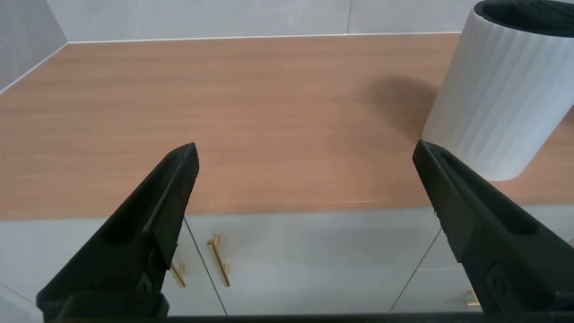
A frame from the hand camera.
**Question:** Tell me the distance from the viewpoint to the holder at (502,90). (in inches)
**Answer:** Maybe 13.5 in.

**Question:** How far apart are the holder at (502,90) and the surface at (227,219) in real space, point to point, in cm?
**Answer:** I get 37.7 cm.

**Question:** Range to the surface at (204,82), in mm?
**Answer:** Close to 636 mm.

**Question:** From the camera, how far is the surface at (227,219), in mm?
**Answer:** The camera is 392 mm from the surface at (227,219).

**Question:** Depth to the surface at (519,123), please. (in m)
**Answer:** Roughly 0.355 m from the viewpoint.

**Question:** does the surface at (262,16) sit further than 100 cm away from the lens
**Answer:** No

